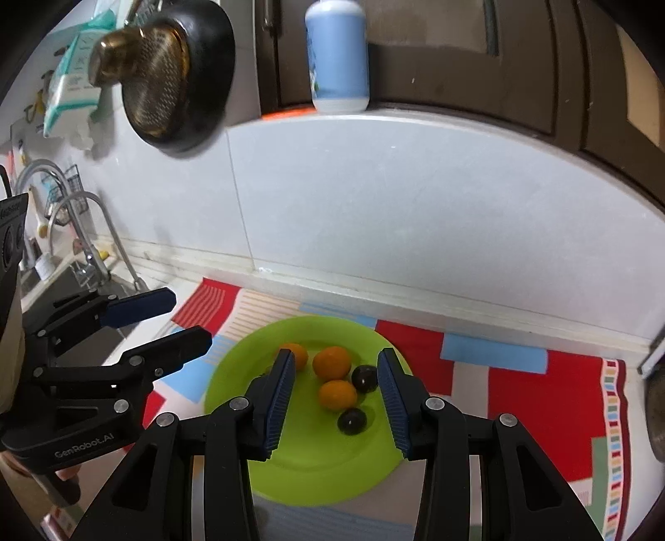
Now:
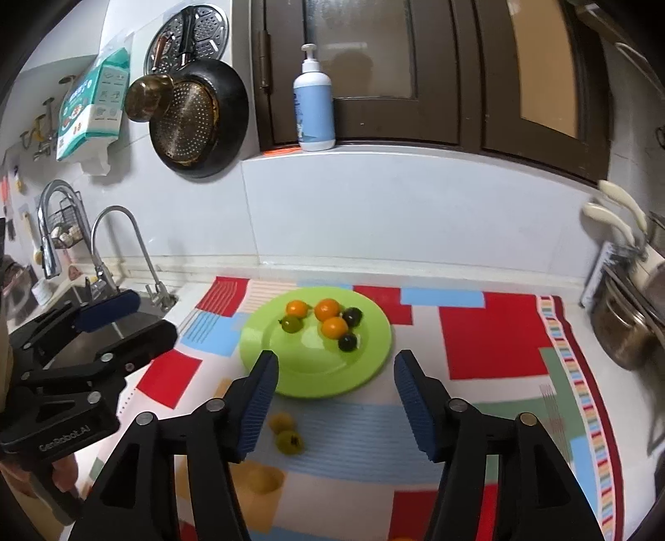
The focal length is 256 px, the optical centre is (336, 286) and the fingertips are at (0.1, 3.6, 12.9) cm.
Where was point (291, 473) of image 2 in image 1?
out of view
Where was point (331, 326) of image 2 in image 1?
[333, 394]
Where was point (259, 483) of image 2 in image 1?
out of view
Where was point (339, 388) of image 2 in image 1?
[333, 496]
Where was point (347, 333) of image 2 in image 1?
[354, 407]
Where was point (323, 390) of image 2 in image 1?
[312, 497]
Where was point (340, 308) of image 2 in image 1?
[351, 362]
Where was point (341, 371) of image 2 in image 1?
[339, 465]
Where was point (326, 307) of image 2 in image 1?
[331, 359]
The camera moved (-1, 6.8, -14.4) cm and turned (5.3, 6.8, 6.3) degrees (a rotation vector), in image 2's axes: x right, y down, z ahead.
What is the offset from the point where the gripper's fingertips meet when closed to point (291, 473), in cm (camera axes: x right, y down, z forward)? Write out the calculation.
Match in image 1: out of view, so can't triangulate
Depth by eye ≈ 21.3 cm
Right of the camera ≈ -4.7 cm
Down from the camera ≈ 19.6 cm
From the fingertips = (right, down, depth) - fingertips = (-4.7, 19.6, 21.3) - (0.1, 3.6, 12.9) = (-4.8, 16.0, 8.4) cm
Between the fingers? no
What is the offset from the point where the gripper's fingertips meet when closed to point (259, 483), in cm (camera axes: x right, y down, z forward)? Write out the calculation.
Match in image 1: out of view, so can't triangulate
Depth by eye ≈ 18.6 cm
Right of the camera ≈ -7.5 cm
Down from the camera ≈ 19.2 cm
From the fingertips = (right, down, depth) - fingertips = (-7.5, 19.2, 18.6) - (0.1, 3.6, 12.9) = (-7.6, 15.6, 5.7) cm
Between the fingers? no
